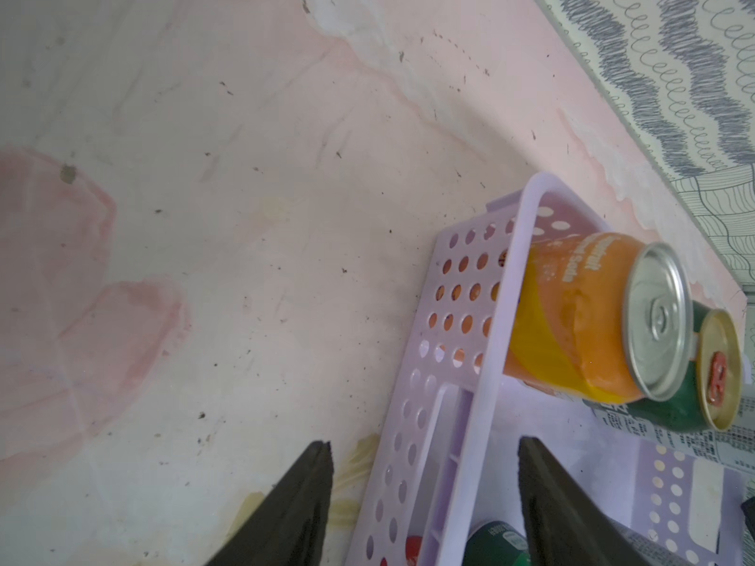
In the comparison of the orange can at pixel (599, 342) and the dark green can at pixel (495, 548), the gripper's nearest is the orange can.
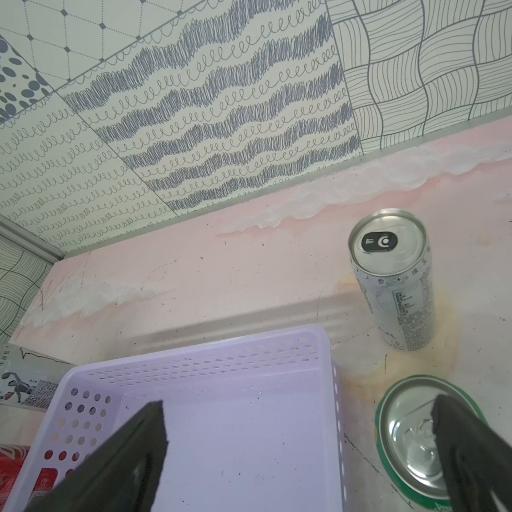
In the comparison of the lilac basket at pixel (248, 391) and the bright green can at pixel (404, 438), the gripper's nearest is the bright green can.
